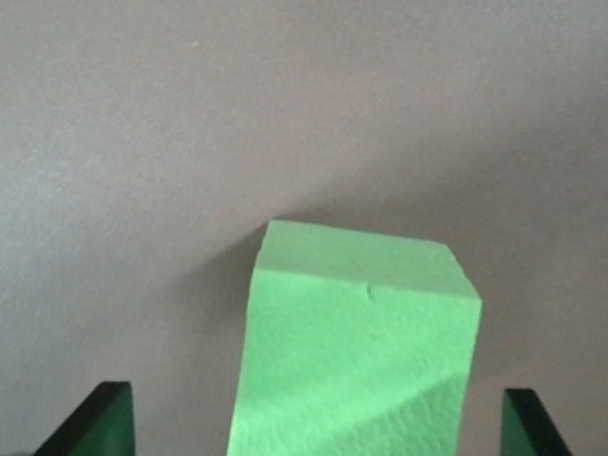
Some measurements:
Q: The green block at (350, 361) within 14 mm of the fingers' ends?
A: No
